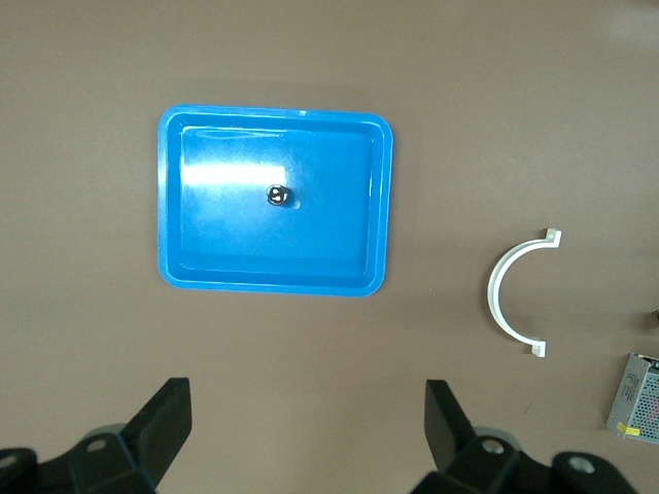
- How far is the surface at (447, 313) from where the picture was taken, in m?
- It's 0.63 m away.
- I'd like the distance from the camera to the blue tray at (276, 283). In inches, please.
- Close to 23 in.
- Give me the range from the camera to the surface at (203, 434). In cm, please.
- Depth: 65 cm.
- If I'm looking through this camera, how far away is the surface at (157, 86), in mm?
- Roughly 580 mm from the viewpoint.
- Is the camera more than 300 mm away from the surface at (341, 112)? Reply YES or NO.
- YES
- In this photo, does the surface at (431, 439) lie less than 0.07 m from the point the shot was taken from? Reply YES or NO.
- NO
